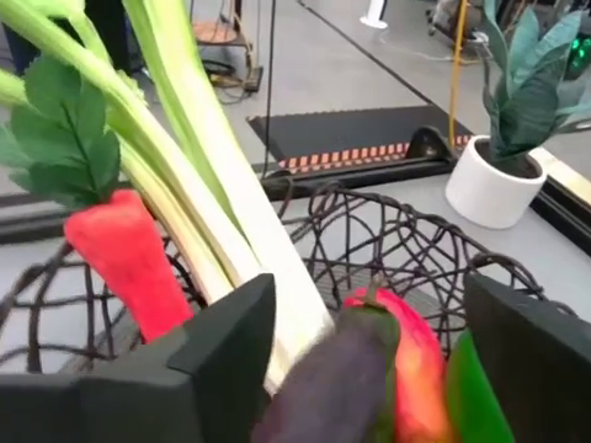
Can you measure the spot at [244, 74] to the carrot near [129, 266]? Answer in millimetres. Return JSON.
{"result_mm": 2752}

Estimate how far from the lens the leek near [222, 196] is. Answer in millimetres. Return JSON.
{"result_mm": 235}

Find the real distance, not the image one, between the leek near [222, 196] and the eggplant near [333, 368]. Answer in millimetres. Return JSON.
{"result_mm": 114}

